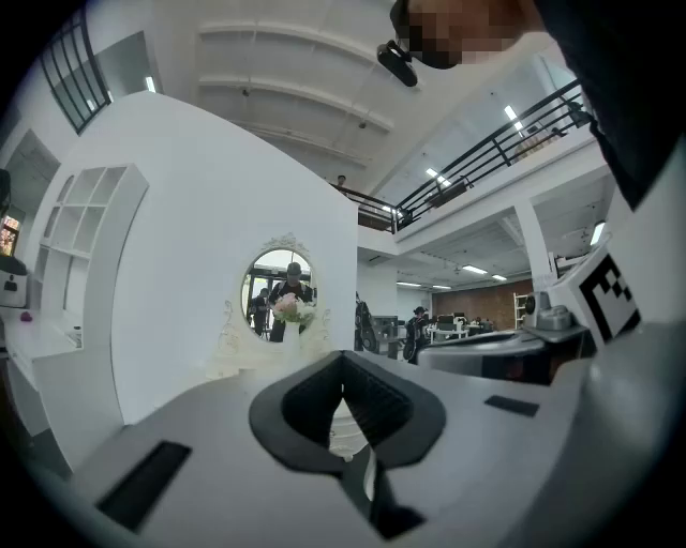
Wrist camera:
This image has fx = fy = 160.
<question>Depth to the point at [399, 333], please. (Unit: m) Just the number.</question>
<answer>4.277</answer>
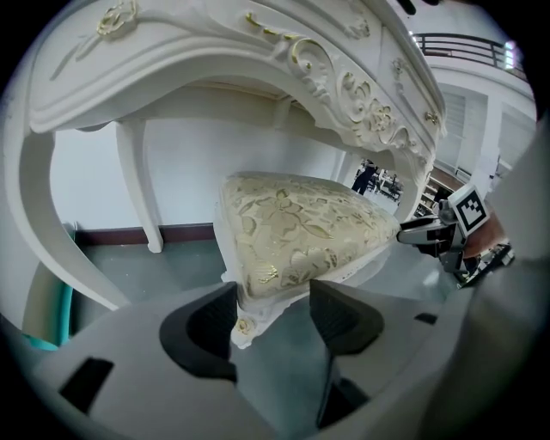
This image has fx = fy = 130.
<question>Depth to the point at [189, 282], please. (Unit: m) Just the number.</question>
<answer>0.438</answer>
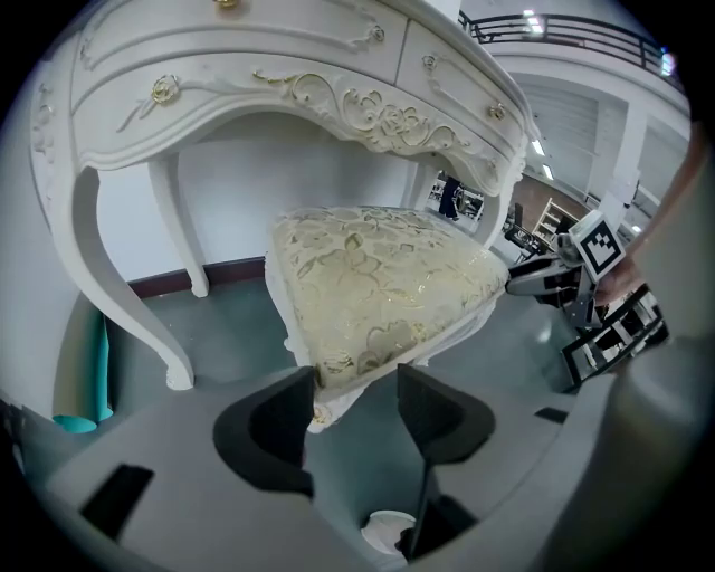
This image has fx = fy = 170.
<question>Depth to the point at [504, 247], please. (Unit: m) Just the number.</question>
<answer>2.546</answer>
